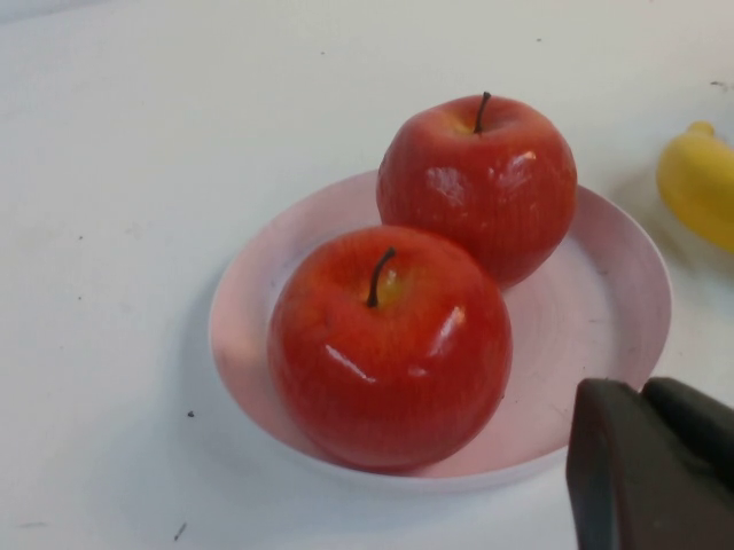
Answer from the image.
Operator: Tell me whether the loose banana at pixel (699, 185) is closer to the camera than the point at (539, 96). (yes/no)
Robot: yes
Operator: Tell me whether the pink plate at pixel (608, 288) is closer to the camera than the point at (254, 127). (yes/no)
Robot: yes
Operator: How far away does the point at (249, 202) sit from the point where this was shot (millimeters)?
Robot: 387 mm
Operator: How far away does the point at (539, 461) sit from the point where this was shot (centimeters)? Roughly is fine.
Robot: 23 cm
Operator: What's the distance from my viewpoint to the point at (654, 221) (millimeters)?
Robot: 330 mm
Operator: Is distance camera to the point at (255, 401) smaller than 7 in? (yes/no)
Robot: no
